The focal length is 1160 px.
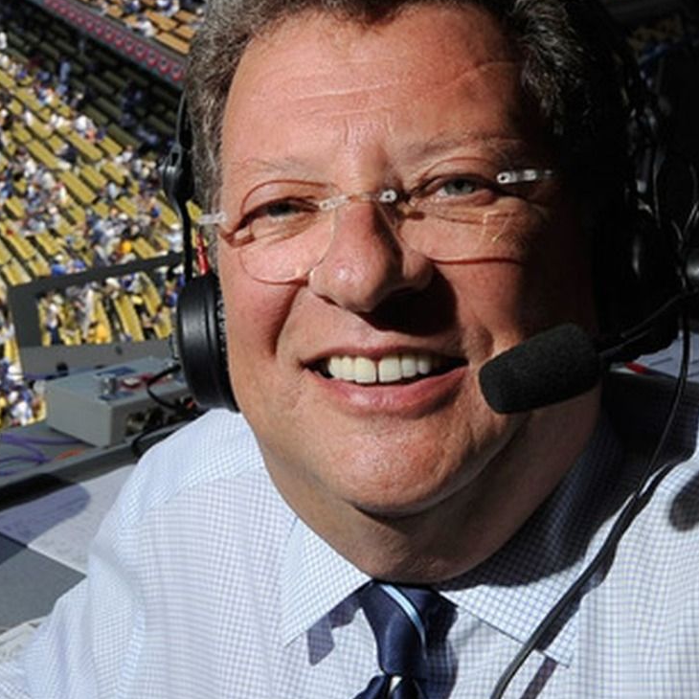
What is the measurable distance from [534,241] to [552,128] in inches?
2.6

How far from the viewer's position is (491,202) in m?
0.58

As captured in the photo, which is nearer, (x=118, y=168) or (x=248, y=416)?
(x=248, y=416)

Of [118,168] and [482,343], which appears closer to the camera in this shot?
[482,343]

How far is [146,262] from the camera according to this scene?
1.56m

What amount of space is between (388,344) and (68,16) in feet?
25.7

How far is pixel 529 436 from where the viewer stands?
57cm

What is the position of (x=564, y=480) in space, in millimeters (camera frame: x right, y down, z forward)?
(115, 70, 613)

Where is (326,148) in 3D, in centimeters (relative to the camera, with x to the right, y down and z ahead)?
(-1, -10, 58)

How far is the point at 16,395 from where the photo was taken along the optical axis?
86.3 inches

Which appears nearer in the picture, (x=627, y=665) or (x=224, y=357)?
(x=627, y=665)

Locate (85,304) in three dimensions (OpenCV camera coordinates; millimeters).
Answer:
(-710, -116, 3178)

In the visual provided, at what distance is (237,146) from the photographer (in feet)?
2.07

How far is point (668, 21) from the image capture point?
302 centimetres

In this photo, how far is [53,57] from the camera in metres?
8.01

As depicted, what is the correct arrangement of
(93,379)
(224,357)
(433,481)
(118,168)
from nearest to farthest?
(433,481) < (224,357) < (93,379) < (118,168)

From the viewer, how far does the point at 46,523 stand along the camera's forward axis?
4.04 ft

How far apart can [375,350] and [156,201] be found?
647cm

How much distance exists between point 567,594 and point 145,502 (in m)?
0.34

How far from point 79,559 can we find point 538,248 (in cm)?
72

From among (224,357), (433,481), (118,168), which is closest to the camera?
(433,481)

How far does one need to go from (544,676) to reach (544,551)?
2.6 inches

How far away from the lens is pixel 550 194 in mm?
601
